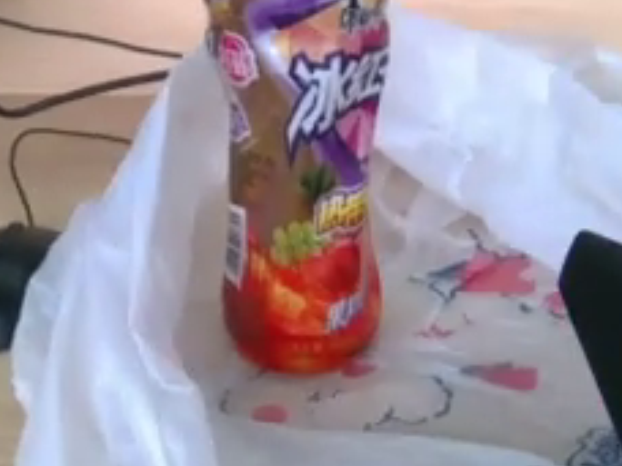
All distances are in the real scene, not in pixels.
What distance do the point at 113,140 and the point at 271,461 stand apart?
1.099 ft

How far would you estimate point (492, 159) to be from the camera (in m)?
0.453

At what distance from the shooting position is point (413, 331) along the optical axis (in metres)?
0.393

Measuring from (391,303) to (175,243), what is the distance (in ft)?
0.391

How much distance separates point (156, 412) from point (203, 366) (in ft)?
0.301

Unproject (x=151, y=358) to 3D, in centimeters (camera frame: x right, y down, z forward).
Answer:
(-5.2, 4.1, 28.4)

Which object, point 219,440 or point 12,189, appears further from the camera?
point 12,189

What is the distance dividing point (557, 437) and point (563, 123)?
0.168 meters

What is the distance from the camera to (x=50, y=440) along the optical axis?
0.266m

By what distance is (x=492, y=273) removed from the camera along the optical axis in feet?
1.424

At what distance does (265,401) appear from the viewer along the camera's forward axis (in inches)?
13.75

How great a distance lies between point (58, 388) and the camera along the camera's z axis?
0.277 meters

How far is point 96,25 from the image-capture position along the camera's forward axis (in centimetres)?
65.0

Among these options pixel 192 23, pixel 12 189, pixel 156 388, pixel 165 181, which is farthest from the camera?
pixel 192 23

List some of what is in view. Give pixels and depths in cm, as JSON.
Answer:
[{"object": "tea bottle", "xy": [304, 137], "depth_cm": 31.7}]

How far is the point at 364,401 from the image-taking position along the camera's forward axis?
13.84 inches

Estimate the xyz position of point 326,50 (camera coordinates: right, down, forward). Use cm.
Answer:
(0.3, -5.8, 30.1)

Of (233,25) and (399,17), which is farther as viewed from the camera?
(399,17)
